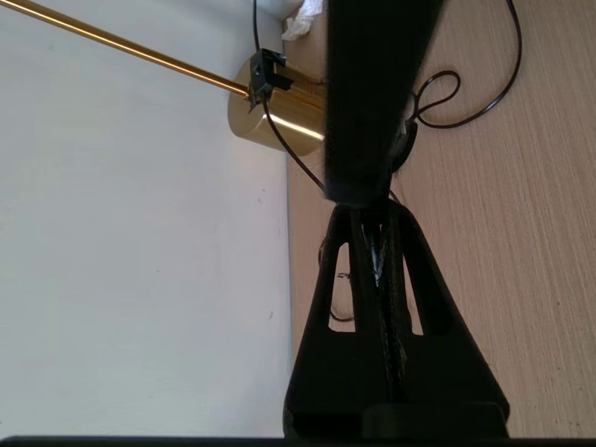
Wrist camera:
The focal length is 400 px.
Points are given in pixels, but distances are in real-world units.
What is the Euclidean distance between the point at (1, 162) and the point at (527, 289)? Don't use digits.
Answer:
Five hundred millimetres
What is the depth value of the point at (527, 289)? Don't use digits.
Answer:
Three hundred twenty-four millimetres
I want the one farther from the camera, the point at (288, 218) or the point at (578, 250).
Answer:
The point at (288, 218)
How do the point at (427, 218) and the point at (247, 260) compare, which is closer to the camera?
Answer:
The point at (427, 218)
Checking: how far is the point at (63, 390) from my camera right now? Don't use digits.
Answer:
Three hundred ninety-three millimetres
Estimate the distance between the camera and the point at (1, 162). Don't use digits.
Answer:
Four hundred fifteen millimetres
